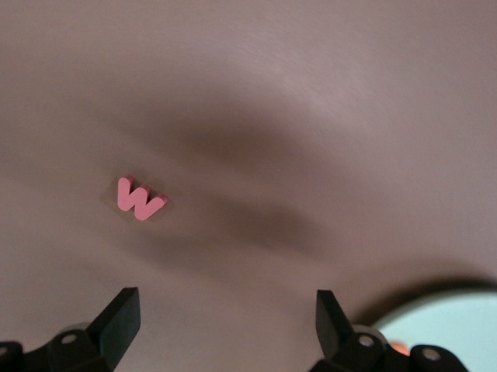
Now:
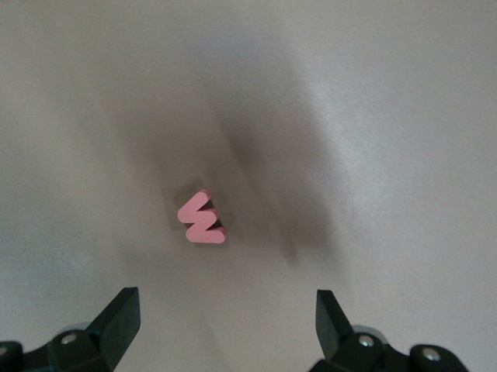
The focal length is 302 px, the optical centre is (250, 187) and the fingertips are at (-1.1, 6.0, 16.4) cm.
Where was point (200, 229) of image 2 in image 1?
[142, 207]
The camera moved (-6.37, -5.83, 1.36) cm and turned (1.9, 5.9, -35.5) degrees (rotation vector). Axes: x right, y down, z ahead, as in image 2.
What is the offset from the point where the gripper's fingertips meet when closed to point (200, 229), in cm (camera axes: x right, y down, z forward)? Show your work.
In image 1: (142, 207)
Lens distortion: small
With the camera's turn undone = (142, 207) rotated by (-1.9, -5.9, 35.5) degrees = (113, 139)
Disparity in y = 139 - 229 = -90 px
Pixels from centre = 139 - 187 = -48 px
Depth = (focal length * move down - pixels from centre * move ahead) / disparity = (302 * (-5.83) - (-48) * 1.36) / (-90) = (-1760.66 - (-65.28)) / (-90) = -1695.38 / (-90) = 18.8 cm
Right of the camera = (x - centre x) * depth / focal length = (200 - 250) * 18.8 / 302 = -3.1 cm
Down from the camera = (y - centre y) * depth / focal length = (229 - 187) * 18.8 / 302 = 2.6 cm
Offset = (right, down, depth) - fingertips = (-3.1, 2.6, 18.8) - (-1.1, 6.0, 16.4) = (-2.0, -3.4, 2.4) cm
Between the fingers? no
